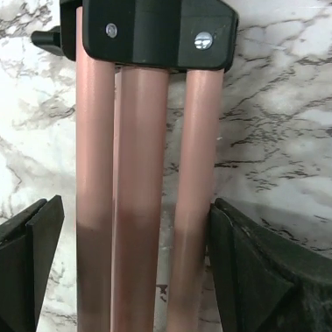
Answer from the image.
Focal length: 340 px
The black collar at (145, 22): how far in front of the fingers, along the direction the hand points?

2 centimeters.

